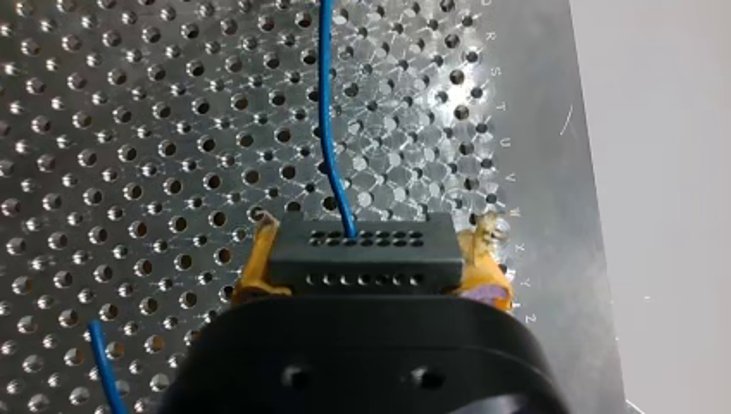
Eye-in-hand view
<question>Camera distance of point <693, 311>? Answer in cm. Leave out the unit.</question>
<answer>34.5</answer>
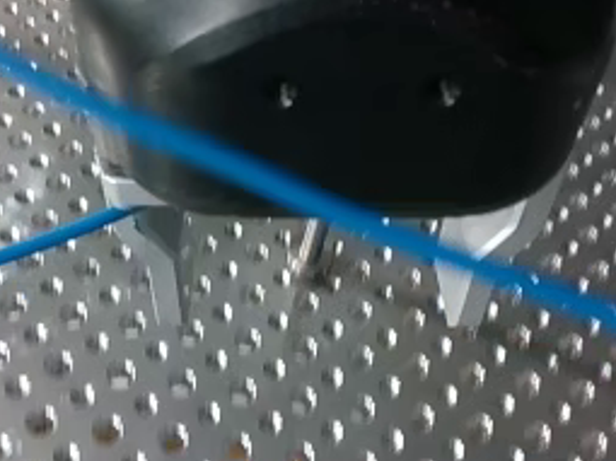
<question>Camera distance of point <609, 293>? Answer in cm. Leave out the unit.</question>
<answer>30.1</answer>
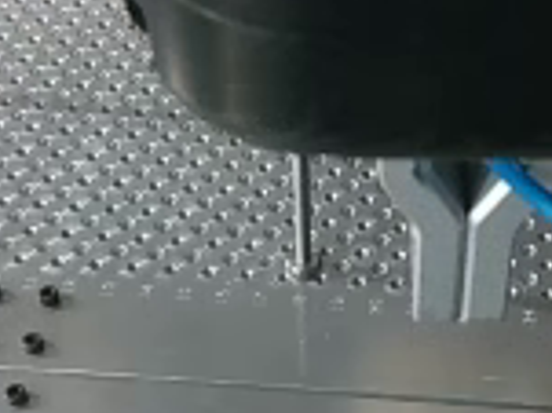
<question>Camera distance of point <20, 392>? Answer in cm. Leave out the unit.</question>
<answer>54.5</answer>
